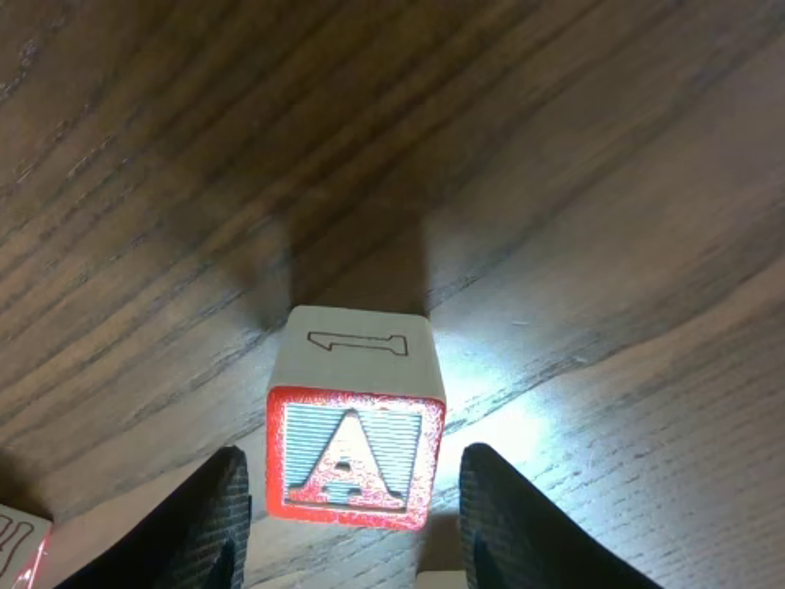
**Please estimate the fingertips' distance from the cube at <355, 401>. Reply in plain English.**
The separation between the fingertips and the cube at <355, 401> measures 0.7 inches.

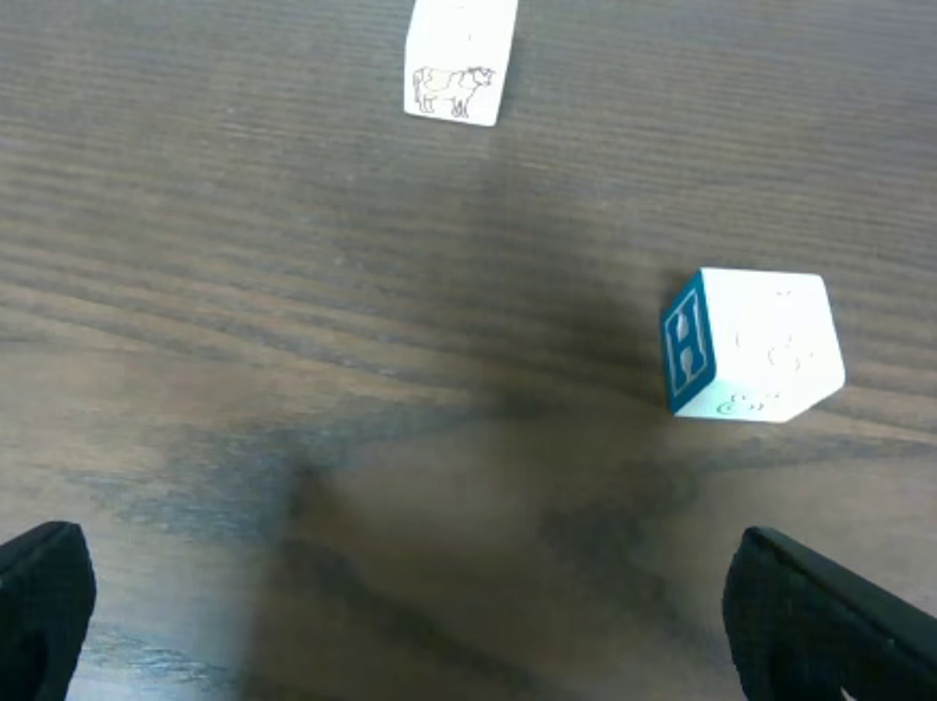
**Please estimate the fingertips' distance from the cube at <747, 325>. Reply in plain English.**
The separation between the fingertips and the cube at <747, 325> measures 4.5 inches.

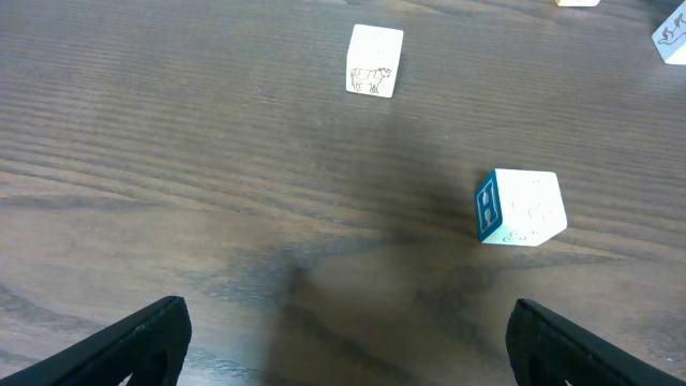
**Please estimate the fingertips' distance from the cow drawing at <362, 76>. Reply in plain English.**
The separation between the fingertips and the cow drawing at <362, 76> measures 6.3 inches.

